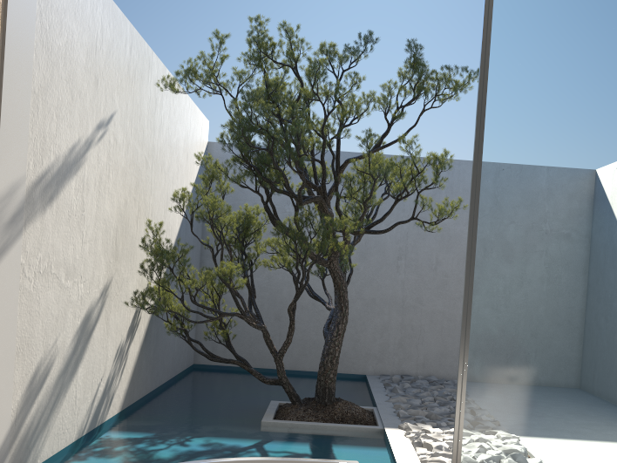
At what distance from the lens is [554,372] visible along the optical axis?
367 centimetres

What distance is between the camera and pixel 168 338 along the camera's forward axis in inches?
314

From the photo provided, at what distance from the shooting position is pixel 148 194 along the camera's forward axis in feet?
22.4

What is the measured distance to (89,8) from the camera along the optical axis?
5.05 m

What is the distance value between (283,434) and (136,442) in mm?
1147

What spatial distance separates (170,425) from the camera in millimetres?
6013

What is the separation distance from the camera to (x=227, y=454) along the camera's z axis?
5172 mm

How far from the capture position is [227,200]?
9.67 meters

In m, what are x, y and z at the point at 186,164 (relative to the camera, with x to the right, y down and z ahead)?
(-1.30, -0.71, 8.41)

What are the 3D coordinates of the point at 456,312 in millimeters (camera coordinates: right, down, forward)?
(1845, 1012, 9504)

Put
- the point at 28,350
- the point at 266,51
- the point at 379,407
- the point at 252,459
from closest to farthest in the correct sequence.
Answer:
the point at 252,459 → the point at 28,350 → the point at 266,51 → the point at 379,407

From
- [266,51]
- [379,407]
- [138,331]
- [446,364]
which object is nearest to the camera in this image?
[266,51]

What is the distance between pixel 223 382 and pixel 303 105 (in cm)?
342

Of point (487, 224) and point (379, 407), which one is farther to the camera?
point (379, 407)

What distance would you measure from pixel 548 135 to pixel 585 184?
0.30m

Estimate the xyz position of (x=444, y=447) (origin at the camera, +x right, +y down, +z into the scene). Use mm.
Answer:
(973, 1554, 5404)

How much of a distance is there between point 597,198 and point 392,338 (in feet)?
19.7

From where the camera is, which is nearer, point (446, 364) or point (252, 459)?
point (252, 459)

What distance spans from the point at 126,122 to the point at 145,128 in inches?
23.4

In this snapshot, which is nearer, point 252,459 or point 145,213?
point 252,459

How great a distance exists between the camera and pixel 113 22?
18.3 feet

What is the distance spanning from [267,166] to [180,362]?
3.62 metres

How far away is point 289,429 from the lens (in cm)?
613
